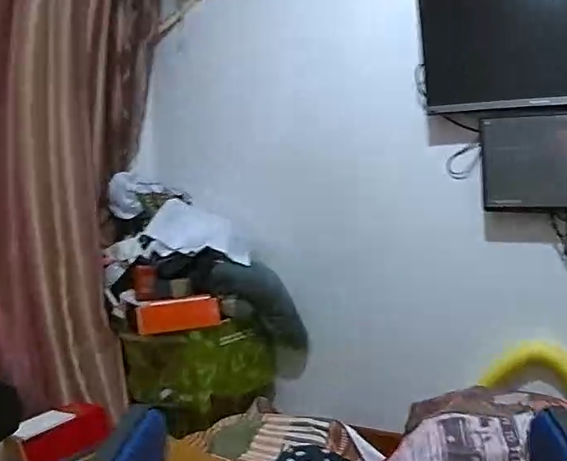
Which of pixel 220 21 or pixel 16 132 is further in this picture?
pixel 220 21

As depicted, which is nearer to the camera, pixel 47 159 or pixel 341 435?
pixel 341 435

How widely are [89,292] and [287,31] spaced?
1.268 meters

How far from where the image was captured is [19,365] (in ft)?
5.320

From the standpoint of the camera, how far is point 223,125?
6.944 feet

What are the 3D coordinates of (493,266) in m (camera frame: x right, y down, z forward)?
(0.662, 0.108, 1.507)

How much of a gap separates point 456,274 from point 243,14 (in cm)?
138.1

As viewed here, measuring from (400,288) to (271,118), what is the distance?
32.62 inches

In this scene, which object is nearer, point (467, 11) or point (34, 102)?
point (467, 11)

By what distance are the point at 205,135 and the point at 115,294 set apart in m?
0.783

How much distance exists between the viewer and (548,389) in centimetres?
138.1

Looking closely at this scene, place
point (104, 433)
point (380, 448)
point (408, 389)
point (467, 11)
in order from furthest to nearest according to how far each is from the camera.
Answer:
1. point (408, 389)
2. point (467, 11)
3. point (104, 433)
4. point (380, 448)

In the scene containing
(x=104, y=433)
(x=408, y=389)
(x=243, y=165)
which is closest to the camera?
(x=104, y=433)

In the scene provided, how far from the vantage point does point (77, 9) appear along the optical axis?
1962 mm

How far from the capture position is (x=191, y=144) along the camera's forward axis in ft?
7.308

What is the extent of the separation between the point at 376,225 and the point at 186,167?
953 mm

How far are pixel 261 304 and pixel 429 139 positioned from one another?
818 millimetres

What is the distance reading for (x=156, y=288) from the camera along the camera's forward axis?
5.632 feet

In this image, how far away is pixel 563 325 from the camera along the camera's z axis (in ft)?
4.523

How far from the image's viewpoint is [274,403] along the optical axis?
2.034 metres

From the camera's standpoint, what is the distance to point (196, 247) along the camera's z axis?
68.81 inches

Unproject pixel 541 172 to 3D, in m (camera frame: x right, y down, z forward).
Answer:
(0.740, -0.183, 1.328)

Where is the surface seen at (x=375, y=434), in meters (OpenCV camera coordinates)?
(0.206, 0.464, 1.078)
